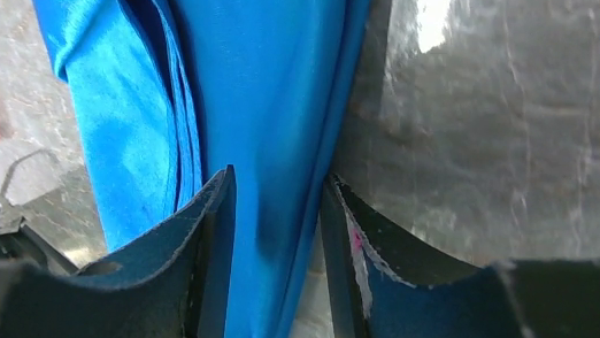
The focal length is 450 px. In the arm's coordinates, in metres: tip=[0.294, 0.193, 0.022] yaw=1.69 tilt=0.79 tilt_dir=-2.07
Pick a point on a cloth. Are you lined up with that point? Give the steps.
Cloth: pixel (195, 27)
Going straight down, the gripper lands at: (278, 182)
Gap right in the picture ≈ -0.039 m
Gap up in the picture ≈ 0.046 m
Picture right, in the arm's axes = (cos(yaw), sin(yaw)) = (cos(1.69), sin(1.69)) = (-0.119, 0.993)
Picture up, in the arm's axes = (-sin(yaw), cos(yaw)) = (-0.993, -0.119)
Move = gap right × picture right + gap up × picture up = -0.039 × (-0.119, 0.993) + 0.046 × (-0.993, -0.119) = (-0.041, -0.044) m
Target = tip + move = (0.294, 0.193) + (-0.041, -0.044) = (0.253, 0.149) m
Length of the move = √((-0.041)² + (-0.044)²) = 0.060 m
Lined up (within 0.02 m)? 0.060 ≥ 0.02, so no
